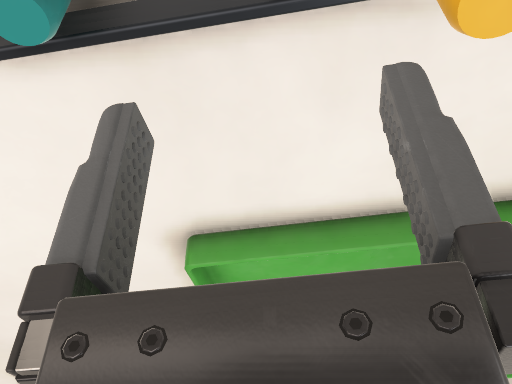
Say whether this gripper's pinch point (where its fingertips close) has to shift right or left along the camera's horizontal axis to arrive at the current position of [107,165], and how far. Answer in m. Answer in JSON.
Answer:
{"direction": "left", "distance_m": 0.038}

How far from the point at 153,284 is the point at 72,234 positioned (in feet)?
1.842

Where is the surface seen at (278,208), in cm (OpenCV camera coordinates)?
(2.5, 1.9, 49.3)

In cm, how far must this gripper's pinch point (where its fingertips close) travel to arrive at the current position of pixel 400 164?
4.4

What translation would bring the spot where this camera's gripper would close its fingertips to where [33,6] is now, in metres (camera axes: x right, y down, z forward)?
(-0.121, -0.075, 0.108)

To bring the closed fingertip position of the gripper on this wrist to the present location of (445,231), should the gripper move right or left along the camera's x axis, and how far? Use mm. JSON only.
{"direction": "right", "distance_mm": 35}

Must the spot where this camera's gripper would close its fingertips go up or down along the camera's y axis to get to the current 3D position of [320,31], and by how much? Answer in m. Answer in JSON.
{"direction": "up", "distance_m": 0.092}

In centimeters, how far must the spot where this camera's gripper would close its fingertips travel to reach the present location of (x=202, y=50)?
22.2

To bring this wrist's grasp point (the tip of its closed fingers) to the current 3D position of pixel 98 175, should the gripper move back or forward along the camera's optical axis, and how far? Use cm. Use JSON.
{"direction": "back", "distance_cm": 2.0}

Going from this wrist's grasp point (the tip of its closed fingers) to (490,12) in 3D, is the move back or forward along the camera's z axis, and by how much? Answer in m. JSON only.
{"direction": "forward", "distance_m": 0.049}

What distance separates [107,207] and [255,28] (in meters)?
0.250

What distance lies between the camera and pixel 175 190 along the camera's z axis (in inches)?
18.23

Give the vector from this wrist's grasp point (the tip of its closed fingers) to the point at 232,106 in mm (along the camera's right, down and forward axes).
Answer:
(-21, -48, 246)

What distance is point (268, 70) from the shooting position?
34.6 cm

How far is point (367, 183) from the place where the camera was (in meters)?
0.461

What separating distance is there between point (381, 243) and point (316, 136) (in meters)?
0.154

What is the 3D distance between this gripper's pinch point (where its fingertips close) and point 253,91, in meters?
0.241

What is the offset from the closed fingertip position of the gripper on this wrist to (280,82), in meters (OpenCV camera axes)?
(0.019, -0.064, 0.227)

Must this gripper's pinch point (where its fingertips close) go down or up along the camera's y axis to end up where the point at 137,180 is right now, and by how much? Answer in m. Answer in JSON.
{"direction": "down", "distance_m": 0.022}

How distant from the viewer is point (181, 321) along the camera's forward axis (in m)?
0.070
